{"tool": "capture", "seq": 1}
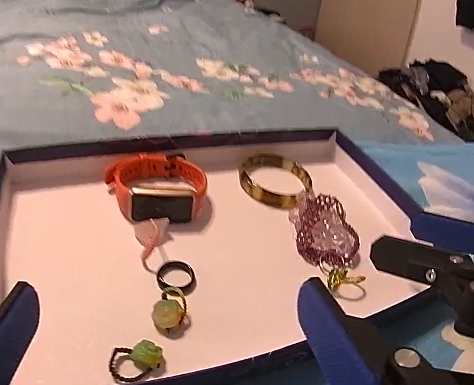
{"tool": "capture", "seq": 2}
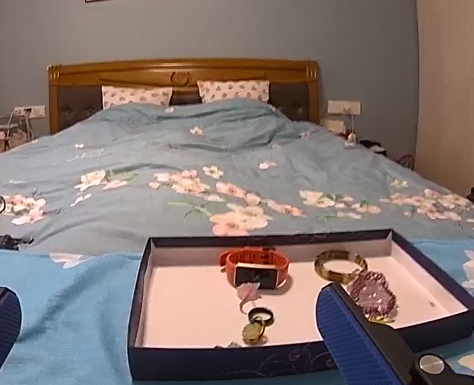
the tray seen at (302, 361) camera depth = 0.242 m
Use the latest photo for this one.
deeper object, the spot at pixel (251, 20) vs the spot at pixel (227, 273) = the spot at pixel (251, 20)
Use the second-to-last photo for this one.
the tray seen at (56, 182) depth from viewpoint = 0.253 m
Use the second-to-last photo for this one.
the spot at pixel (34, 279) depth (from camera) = 0.186 m
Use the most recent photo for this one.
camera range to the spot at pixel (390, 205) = 0.911 m
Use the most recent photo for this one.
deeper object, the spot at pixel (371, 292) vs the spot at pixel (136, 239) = the spot at pixel (136, 239)
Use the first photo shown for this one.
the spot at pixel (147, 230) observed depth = 0.228 m
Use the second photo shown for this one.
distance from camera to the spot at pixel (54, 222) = 0.660 m
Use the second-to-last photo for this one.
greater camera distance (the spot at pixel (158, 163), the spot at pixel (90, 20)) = the spot at pixel (90, 20)
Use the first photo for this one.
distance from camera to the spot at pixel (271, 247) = 0.249 m
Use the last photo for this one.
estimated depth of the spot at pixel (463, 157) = 2.062 m
